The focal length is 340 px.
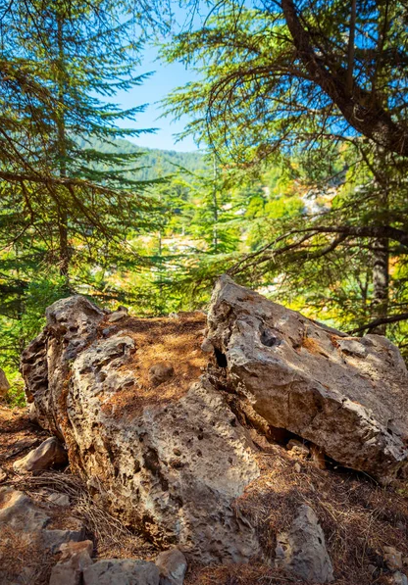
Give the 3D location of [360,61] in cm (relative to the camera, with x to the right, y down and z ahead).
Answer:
(168, -249, 370)

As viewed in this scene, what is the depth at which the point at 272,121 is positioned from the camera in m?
4.81

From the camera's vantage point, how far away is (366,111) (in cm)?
358

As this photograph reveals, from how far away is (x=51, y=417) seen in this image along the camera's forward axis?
9.96ft

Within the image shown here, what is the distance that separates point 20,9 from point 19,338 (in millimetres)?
4313

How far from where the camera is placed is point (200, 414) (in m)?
2.39

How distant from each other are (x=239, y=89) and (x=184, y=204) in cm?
735

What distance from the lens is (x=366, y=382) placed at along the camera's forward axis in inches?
109

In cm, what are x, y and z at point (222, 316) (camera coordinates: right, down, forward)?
(15, 19, 282)

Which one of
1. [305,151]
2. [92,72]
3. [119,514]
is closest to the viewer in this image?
[119,514]

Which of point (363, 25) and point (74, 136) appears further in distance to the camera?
point (74, 136)

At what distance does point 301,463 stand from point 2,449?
2.42 metres

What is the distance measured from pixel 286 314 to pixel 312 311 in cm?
385

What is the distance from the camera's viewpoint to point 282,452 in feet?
7.81

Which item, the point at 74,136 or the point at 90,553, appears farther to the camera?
the point at 74,136

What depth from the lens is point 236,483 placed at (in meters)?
2.09

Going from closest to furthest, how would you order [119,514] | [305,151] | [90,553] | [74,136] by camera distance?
[90,553], [119,514], [305,151], [74,136]

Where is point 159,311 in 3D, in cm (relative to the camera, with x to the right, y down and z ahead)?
(-102, 42, 783)

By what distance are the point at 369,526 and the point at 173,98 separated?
20.1 feet

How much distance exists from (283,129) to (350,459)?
4351mm

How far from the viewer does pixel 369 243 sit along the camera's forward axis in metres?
5.29

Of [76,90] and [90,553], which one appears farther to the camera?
[76,90]

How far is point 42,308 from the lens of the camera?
15.7 feet
